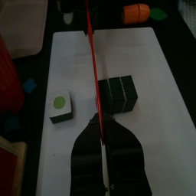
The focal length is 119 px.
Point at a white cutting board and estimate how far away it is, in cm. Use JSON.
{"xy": [157, 123], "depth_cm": 20.1}
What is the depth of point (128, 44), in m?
0.283
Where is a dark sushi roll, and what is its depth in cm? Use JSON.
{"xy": [117, 94], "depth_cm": 17.4}
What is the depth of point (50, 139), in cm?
18.5
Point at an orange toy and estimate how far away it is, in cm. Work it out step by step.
Position in the image: (138, 11)
Edge pixels: (123, 14), (149, 14)
Size in the image = 149 - 123 = 26 px
Actual size ~ 6.7 cm
Depth = focal length * actual size / size in the image = 119 * 6.7 / 26 = 30.7 cm
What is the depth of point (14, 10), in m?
0.333
